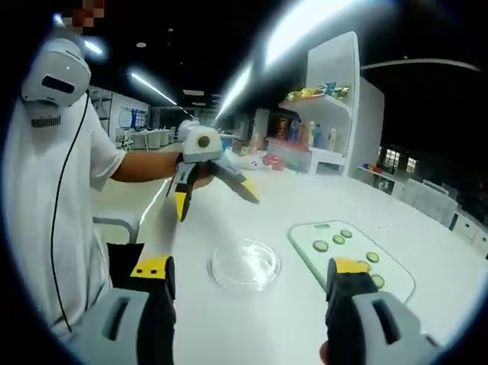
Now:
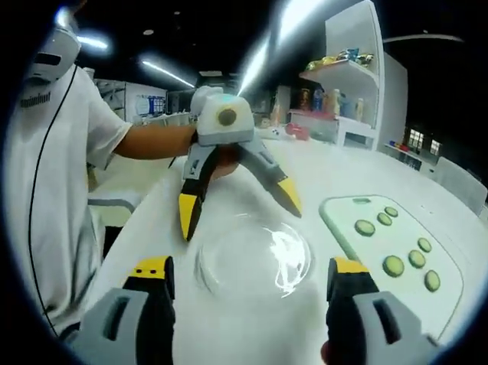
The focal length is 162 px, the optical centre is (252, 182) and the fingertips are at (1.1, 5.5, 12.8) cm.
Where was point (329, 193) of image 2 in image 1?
[297, 219]
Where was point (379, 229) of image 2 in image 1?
[332, 247]
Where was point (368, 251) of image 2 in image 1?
[322, 262]
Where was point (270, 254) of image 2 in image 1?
[247, 264]
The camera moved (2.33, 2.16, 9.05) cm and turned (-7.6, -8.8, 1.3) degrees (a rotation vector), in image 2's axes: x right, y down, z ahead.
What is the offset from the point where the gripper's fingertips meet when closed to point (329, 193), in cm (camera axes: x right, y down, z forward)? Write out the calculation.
Match in image 1: (297, 219)
Lens distortion: small
Corrected for the turn = (297, 219) rotated by (7.6, 8.8, -1.3) degrees = (325, 197)
Shift in x = 325 - 329 = -4 px, too small to triangulate
Depth by eye ~ 28.0 cm
Right of the camera ~ 14.4 cm
Down from the camera ~ 2.0 cm
From the fingertips = (right, down, depth) - fingertips = (14.4, 2.0, 28.0) - (1.1, 5.5, 12.8) = (13.3, -3.5, 15.2) cm
Is that point where the fingertips would close? no
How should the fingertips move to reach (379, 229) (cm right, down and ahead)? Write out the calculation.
Match in image 1: (332, 247)
Lens distortion: too large to triangulate
Depth by eye ~ 17.2 cm
Right of the camera ~ 18.1 cm
Down from the camera ~ 6.7 cm
From the fingertips = (right, down, depth) - fingertips = (18.1, 6.7, 17.2) - (1.1, 5.5, 12.8) = (17.0, 1.2, 4.4) cm
Is that point where the fingertips would close? no
